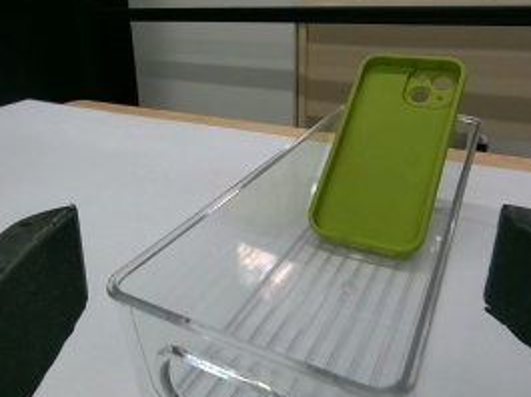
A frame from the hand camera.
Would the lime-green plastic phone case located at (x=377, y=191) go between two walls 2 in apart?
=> no
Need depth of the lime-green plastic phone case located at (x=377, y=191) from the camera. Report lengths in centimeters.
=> 29.1 cm, roughly.
